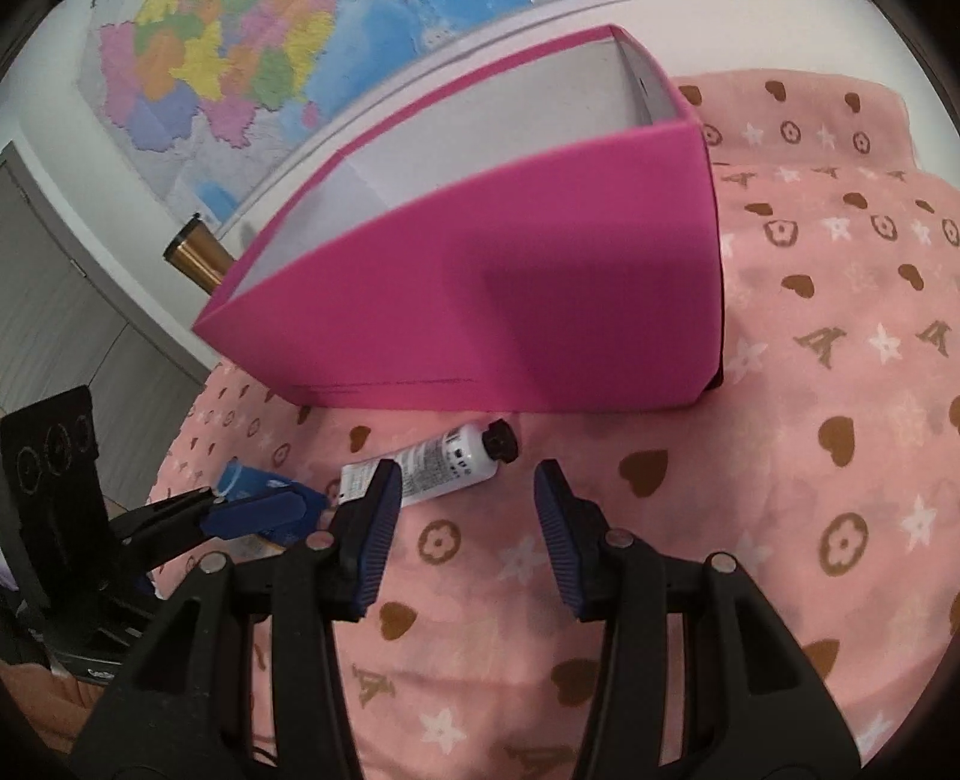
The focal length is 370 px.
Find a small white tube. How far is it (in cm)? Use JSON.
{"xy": [451, 461], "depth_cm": 14.1}
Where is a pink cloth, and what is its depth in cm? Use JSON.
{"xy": [471, 608], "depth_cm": 11.9}
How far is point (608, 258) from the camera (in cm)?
7.7
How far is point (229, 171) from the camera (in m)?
0.414
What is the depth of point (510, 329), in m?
0.111
